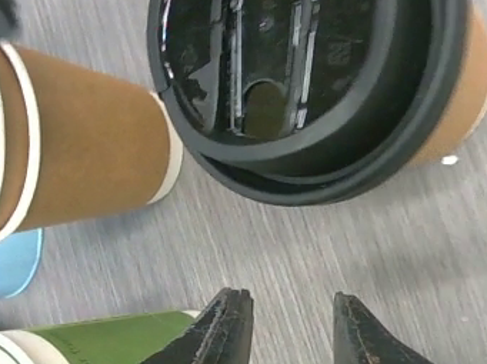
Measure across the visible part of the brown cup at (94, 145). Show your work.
Actual size ~ 6.5 cm
Endpoints: (94, 71), (95, 215)
Size in pixels = sqrt((95 - 94)**2 + (215 - 71)**2) = 144 px
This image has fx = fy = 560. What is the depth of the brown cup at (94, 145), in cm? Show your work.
Depth = focal length * actual size / size in pixels = 560 * 6.5 / 144 = 25.3 cm
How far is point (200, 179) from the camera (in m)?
0.284
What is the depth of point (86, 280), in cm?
34.0
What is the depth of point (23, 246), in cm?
34.9
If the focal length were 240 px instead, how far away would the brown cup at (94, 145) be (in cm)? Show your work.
Depth = focal length * actual size / size in pixels = 240 * 6.5 / 144 = 10.8 cm
